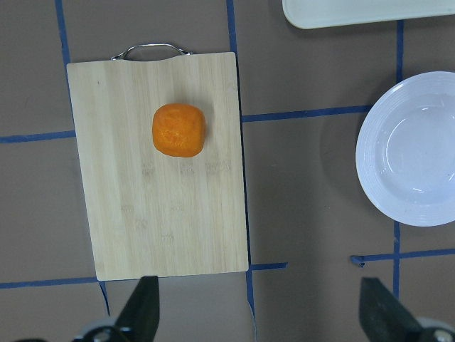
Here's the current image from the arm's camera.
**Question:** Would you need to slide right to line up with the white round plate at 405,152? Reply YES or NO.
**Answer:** YES.

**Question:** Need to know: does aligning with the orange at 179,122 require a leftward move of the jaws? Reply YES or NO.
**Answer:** YES.

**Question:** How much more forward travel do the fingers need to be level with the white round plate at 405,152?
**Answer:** Estimated 13.7 in.

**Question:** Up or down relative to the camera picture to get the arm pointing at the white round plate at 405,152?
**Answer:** It's up.

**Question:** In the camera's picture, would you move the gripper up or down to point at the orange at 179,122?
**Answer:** Go up.

